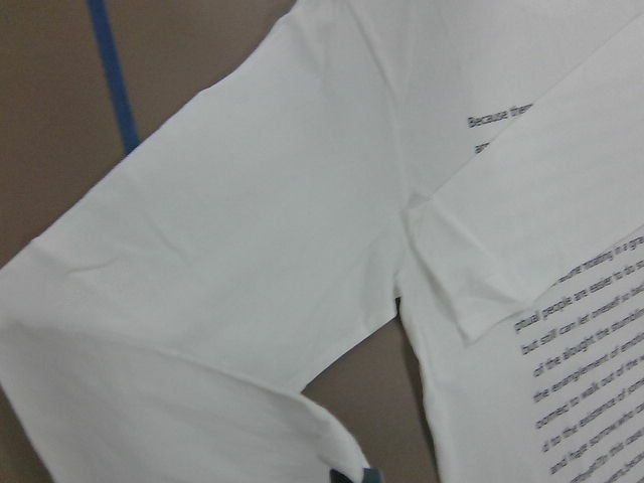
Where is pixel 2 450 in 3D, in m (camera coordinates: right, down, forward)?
(-0.177, 0.114, 0.257)

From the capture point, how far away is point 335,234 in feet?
1.129

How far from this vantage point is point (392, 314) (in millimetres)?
358

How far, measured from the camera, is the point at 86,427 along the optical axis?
272 mm

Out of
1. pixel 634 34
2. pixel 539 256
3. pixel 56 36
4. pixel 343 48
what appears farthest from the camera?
pixel 634 34

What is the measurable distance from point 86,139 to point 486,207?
0.309 metres

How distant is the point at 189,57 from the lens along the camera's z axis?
0.310 meters

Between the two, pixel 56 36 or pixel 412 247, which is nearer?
pixel 56 36

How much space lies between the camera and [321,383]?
33.3 centimetres

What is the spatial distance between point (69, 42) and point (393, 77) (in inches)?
8.99

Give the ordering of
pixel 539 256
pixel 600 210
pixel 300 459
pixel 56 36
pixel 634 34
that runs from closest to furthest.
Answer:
pixel 56 36, pixel 300 459, pixel 539 256, pixel 600 210, pixel 634 34

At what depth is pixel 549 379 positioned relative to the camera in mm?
420

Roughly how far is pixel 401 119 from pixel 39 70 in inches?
9.84

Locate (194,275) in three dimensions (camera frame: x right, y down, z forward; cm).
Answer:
(-8.2, 2.0, 30.2)

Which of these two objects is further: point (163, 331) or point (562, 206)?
point (562, 206)

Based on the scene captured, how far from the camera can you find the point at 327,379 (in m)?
0.335

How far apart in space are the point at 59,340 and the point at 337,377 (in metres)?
0.181

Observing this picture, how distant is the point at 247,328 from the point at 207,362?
0.033 metres

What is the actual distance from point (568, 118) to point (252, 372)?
37.6 centimetres

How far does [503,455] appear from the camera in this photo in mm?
394

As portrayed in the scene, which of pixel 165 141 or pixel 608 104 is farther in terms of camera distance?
pixel 608 104

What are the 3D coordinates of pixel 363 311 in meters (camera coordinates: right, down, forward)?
(0.031, 0.050, 0.349)

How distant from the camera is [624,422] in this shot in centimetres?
45.6
